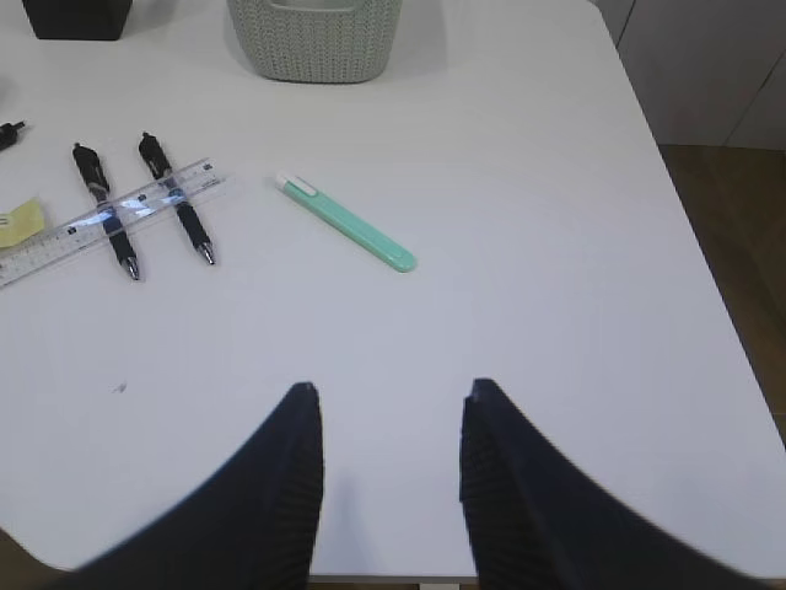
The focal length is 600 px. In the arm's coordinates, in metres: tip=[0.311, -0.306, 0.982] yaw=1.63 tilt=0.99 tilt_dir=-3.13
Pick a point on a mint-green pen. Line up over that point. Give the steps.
Mint-green pen: at (394, 255)
Going straight down, the gripper lands at: (352, 552)
Gap right in the picture ≈ 0.027 m
Gap up in the picture ≈ 0.189 m
Picture right, in the arm's axes = (cos(yaw), sin(yaw)) = (cos(1.63), sin(1.63)) = (-0.059, 0.998)
Picture up, in the arm's axes = (-sin(yaw), cos(yaw)) = (-0.998, -0.059)
Move = gap right × picture right + gap up × picture up = 0.027 × (-0.059, 0.998) + 0.189 × (-0.998, -0.059) = (-0.190, 0.016) m
New position = tip + move = (0.311, -0.306) + (-0.190, 0.016) = (0.121, -0.290) m
Distance to move = √((-0.190)² + 0.016²) = 0.191 m
Lined up already (within 0.02 m)? 0.191 ≥ 0.02, so no
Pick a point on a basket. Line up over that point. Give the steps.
Basket: at (326, 42)
Going straight down, the gripper lands at: (352, 552)
Gap right in the picture ≈ -0.027 m
Gap up in the picture ≈ 0.387 m
Picture right, in the arm's axes = (cos(yaw), sin(yaw)) = (cos(1.63), sin(1.63)) = (-0.059, 0.998)
Picture up, in the arm's axes = (-sin(yaw), cos(yaw)) = (-0.998, -0.059)
Move = gap right × picture right + gap up × picture up = -0.027 × (-0.059, 0.998) + 0.387 × (-0.998, -0.059) = (-0.385, -0.050) m
New position = tip + move = (0.311, -0.306) + (-0.385, -0.050) = (-0.074, -0.356) m
Distance to move = √((-0.385)² + (-0.050)²) = 0.388 m
Lined up already (within 0.02 m)? 0.388 ≥ 0.02, so no
